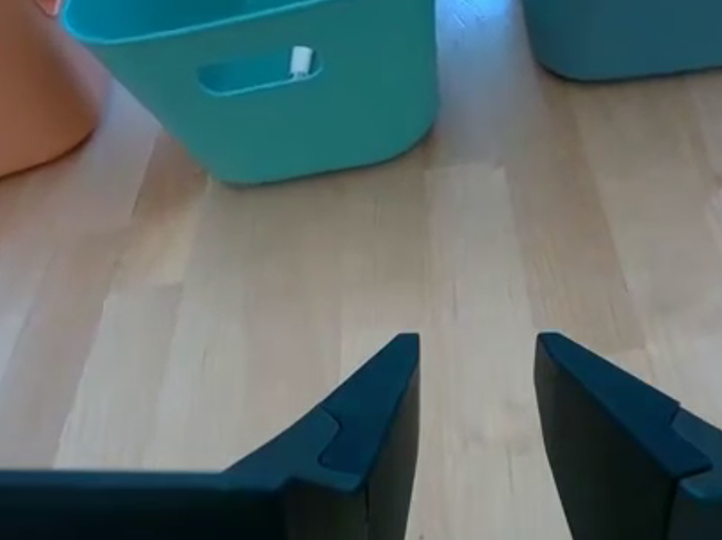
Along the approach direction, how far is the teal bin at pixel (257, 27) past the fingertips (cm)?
Roughly 17.7 centimetres
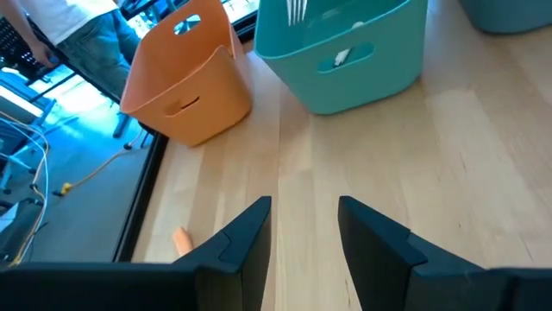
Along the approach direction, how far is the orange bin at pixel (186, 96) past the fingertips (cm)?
Roughly 30.1 centimetres
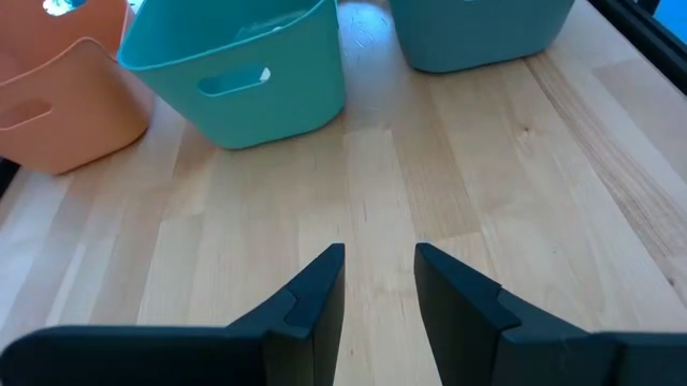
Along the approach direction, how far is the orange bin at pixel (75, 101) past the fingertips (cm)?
Roughly 26.5 centimetres
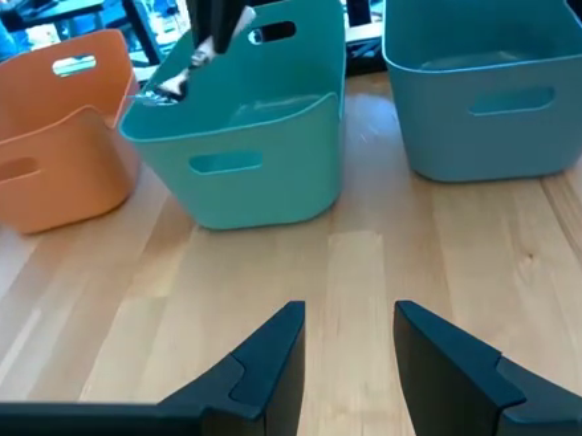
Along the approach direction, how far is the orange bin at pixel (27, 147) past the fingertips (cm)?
Roughly 31.2 centimetres
